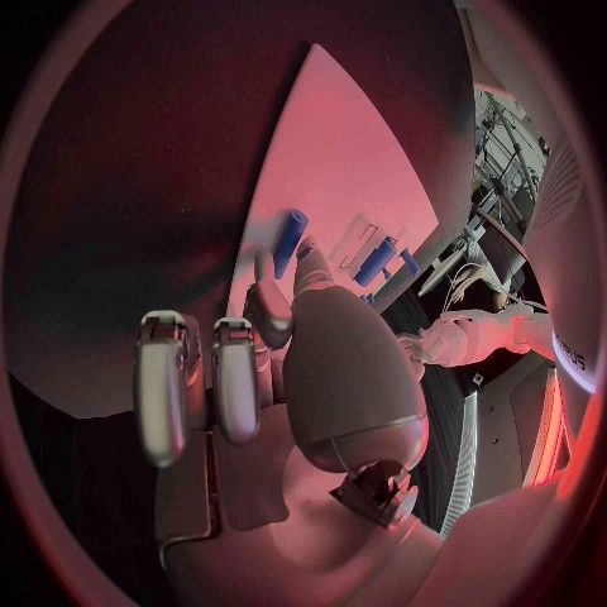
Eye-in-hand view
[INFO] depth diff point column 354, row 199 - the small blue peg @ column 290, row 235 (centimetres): 2.5
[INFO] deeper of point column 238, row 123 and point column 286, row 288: point column 286, row 288
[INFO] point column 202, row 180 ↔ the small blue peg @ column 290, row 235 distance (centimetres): 6.3
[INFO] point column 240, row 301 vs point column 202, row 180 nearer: point column 202, row 180
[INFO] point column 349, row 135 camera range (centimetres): 9.2
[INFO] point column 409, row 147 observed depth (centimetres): 11.6
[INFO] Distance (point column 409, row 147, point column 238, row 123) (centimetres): 15.2
